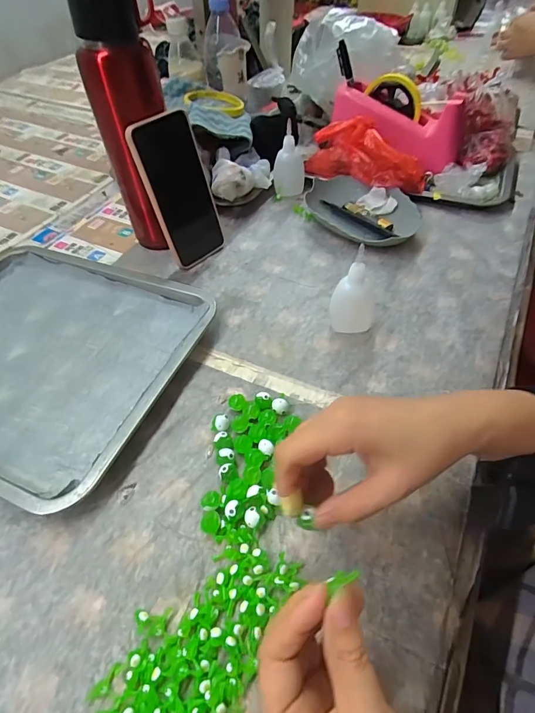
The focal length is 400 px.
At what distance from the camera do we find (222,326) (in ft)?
1.446

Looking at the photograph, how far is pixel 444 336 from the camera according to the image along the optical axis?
413 mm

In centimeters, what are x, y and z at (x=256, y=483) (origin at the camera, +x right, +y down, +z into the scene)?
(-0.9, 10.0, 31.7)

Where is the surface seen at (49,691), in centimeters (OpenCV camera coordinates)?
(-13.4, 20.7, 24.8)

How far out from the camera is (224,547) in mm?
291

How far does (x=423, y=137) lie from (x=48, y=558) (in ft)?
2.196

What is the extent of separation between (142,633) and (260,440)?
0.502 feet

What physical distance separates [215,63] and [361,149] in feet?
1.006

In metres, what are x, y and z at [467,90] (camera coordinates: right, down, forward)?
(0.288, -0.384, 0.580)

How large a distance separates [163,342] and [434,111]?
52.3 cm

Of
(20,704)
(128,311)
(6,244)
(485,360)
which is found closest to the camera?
(20,704)

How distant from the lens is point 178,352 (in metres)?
0.394

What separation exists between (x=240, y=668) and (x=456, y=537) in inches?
6.73

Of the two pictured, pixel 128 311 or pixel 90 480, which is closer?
pixel 90 480

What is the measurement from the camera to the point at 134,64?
0.409m

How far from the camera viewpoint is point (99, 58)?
1.271ft

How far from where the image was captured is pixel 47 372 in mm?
408

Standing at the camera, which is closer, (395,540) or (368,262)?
(395,540)

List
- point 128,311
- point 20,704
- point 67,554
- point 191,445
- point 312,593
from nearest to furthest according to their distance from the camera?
point 312,593 → point 20,704 → point 67,554 → point 191,445 → point 128,311

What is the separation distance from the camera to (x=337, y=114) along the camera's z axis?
613 millimetres

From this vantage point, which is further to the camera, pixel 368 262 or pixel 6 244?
pixel 6 244

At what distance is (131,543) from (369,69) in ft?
2.407

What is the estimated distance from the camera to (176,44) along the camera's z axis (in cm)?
62.1
